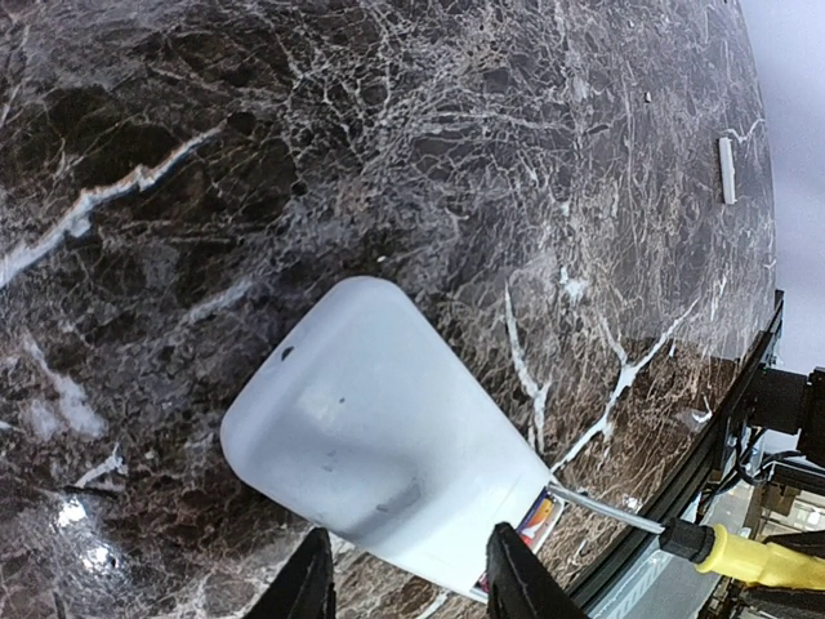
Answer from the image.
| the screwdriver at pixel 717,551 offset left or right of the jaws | Right 10.7 centimeters |
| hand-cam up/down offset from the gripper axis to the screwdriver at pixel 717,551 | Down 3.4 centimeters |
